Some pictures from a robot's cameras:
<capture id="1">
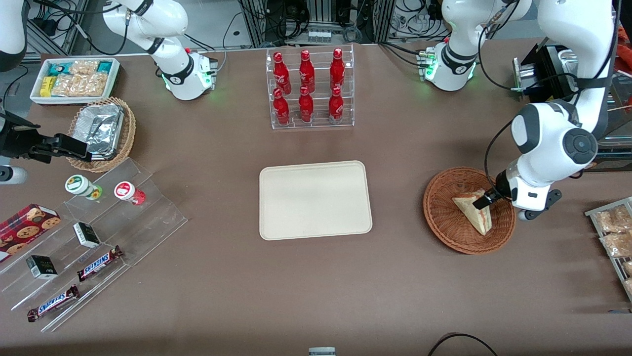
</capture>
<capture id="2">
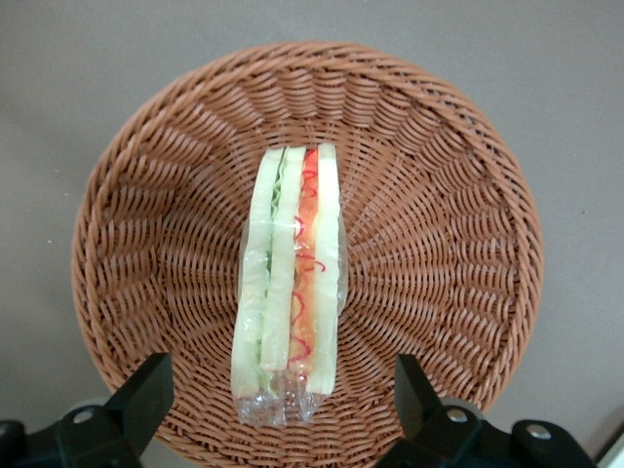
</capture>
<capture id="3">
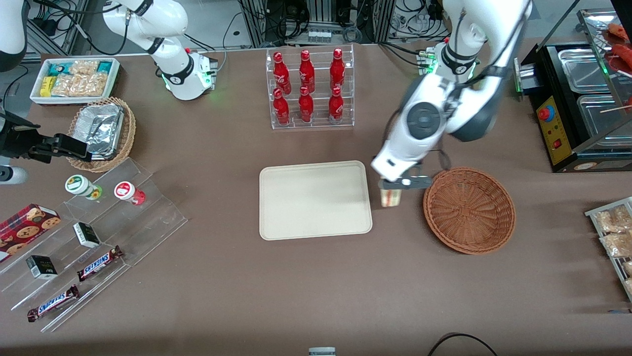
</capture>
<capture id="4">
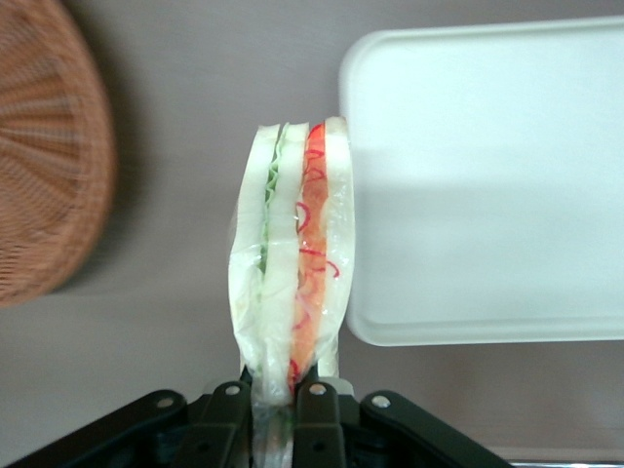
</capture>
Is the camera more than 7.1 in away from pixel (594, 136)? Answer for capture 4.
yes
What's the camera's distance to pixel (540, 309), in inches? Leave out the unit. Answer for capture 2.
12.0
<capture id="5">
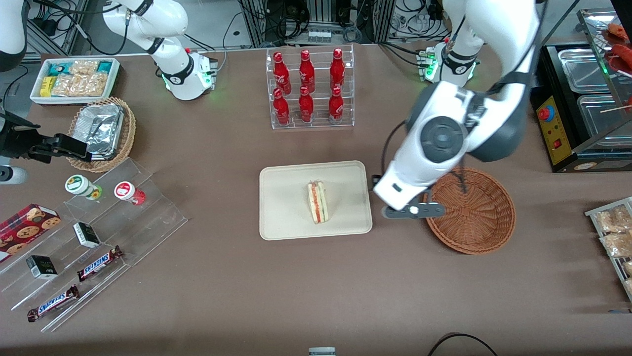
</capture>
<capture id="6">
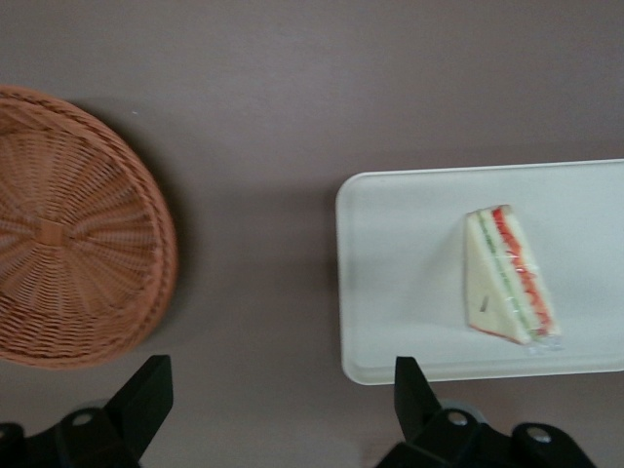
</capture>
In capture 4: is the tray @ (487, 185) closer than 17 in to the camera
yes
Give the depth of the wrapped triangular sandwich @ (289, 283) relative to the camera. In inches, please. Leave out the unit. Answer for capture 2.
7.3
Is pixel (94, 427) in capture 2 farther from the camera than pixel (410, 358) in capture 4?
no
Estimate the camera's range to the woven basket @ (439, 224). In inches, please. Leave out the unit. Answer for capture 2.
10.7
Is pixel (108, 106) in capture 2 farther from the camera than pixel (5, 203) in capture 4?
no
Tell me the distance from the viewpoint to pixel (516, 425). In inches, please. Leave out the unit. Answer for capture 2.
3.9
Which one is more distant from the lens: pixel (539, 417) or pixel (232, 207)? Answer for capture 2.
pixel (539, 417)
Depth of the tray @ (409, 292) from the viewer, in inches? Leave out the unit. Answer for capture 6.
17.7
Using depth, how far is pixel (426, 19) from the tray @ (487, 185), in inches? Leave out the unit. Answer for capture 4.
5.5
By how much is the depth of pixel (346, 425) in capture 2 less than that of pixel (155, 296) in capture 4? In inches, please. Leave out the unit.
2.9
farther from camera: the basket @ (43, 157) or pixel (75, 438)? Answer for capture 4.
basket @ (43, 157)
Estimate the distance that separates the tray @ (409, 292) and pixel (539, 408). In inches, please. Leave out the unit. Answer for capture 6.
9.8
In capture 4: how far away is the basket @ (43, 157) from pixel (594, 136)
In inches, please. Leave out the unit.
17.5
